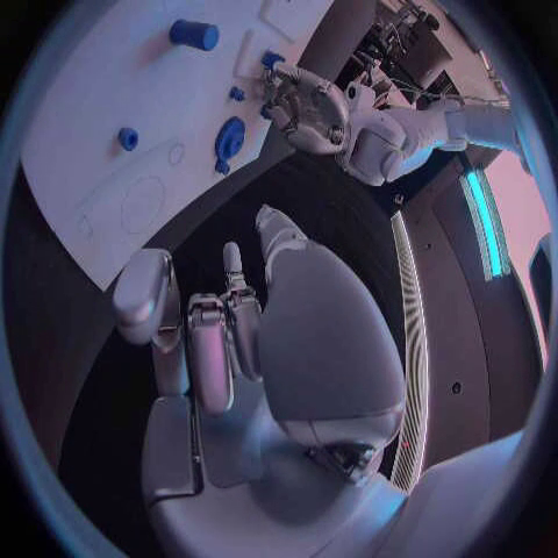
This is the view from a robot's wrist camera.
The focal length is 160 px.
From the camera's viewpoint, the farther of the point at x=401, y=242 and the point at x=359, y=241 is the point at x=401, y=242.
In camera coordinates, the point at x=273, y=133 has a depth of 34 centimeters.
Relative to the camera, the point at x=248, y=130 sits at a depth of 24 centimeters.
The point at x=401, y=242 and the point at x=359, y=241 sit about 102 centimeters from each other.
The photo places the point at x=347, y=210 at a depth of 139 centimeters.
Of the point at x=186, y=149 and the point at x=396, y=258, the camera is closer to the point at x=186, y=149.
